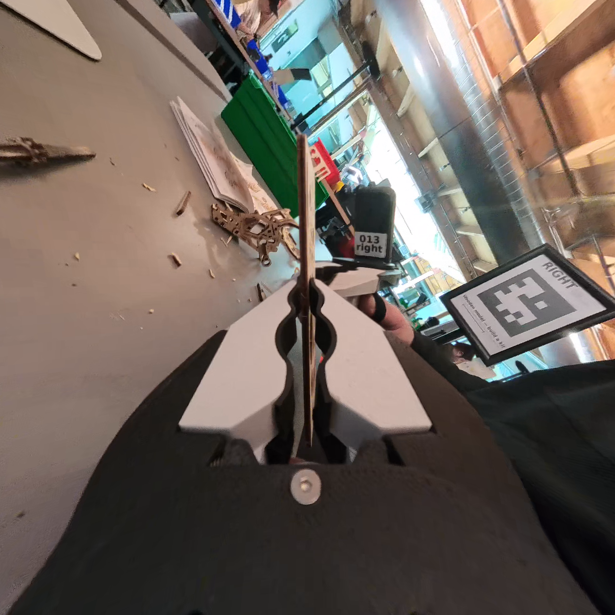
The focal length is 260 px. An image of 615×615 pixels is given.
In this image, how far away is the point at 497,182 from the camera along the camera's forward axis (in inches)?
148.52

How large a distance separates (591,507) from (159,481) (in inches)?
10.57

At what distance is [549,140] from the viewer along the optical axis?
3301mm

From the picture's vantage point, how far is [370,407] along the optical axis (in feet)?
0.223

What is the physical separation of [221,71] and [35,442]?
381.4 centimetres

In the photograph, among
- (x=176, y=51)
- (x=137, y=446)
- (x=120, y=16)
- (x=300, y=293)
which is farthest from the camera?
(x=176, y=51)

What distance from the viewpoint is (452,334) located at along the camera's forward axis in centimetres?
78.4

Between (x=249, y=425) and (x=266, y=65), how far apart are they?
3723 mm

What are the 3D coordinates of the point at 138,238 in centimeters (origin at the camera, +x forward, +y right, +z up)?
(18.2, -11.9, 4.9)

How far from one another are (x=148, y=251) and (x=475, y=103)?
172.76 inches

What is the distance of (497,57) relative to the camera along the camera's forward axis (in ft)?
10.441

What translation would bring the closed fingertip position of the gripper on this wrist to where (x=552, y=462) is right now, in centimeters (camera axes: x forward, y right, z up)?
(5.7, 19.8, -14.1)

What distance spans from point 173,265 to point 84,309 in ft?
0.257

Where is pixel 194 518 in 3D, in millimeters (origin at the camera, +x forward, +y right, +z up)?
(45, -20, -37)

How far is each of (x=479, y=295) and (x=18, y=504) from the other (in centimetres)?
91.9

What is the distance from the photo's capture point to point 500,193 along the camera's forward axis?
3.812m

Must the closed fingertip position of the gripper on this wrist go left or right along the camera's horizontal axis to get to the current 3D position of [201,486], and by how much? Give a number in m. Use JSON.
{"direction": "left", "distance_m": 0.020}

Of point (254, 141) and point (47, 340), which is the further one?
point (254, 141)

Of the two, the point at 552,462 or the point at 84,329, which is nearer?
the point at 84,329

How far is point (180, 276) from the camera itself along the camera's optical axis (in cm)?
19.9

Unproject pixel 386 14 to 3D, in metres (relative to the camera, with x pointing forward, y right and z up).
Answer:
(3.427, 1.053, 3.890)

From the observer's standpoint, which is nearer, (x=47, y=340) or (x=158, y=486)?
(x=158, y=486)

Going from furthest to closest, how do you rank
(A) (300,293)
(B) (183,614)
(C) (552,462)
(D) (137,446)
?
1. (C) (552,462)
2. (A) (300,293)
3. (D) (137,446)
4. (B) (183,614)

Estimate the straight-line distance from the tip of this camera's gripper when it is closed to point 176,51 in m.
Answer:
0.661

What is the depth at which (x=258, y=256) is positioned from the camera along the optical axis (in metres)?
0.347

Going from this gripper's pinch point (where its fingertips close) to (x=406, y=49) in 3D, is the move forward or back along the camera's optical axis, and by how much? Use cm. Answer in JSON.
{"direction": "forward", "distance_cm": 335.1}

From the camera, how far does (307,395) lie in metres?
0.150
